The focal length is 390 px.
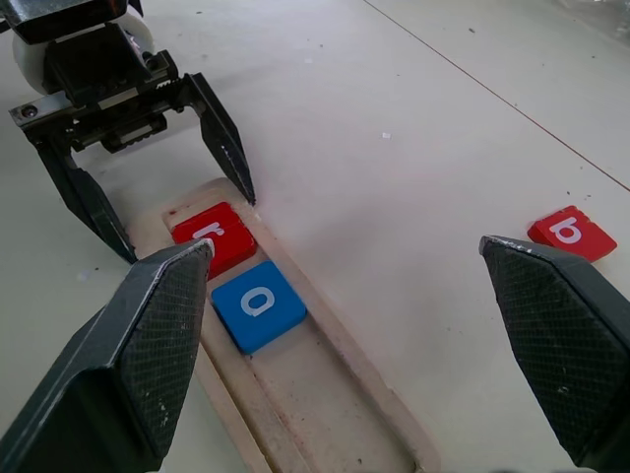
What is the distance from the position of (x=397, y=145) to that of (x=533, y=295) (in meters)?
0.174

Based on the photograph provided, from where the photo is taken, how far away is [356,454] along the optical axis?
0.141 meters

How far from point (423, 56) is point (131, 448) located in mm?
318

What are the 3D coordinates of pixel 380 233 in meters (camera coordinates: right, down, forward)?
(0.036, -0.002, 0.199)

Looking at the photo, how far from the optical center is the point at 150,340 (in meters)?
0.066

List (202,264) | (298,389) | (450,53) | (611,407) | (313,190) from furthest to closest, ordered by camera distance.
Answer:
(450,53), (313,190), (298,389), (202,264), (611,407)

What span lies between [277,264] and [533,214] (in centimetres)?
14.1

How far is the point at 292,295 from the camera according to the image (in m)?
0.174

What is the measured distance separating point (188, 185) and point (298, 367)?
11.8 centimetres

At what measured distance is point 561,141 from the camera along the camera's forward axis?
0.247m

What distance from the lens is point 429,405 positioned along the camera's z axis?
0.151m

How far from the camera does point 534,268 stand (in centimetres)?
8.0

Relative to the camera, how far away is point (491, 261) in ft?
0.325

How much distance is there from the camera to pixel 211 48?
0.298 m

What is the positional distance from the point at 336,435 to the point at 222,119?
16.5cm

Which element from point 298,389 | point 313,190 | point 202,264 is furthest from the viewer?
point 313,190

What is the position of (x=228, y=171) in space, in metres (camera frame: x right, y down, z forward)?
(-0.045, -0.036, 0.215)

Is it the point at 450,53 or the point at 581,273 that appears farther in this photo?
the point at 450,53

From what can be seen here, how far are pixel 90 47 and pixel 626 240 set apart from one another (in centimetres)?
27.4

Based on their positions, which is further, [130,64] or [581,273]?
[130,64]

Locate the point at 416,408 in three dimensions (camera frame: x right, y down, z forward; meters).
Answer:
(0.042, 0.067, 0.151)

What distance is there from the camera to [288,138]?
23.7 centimetres
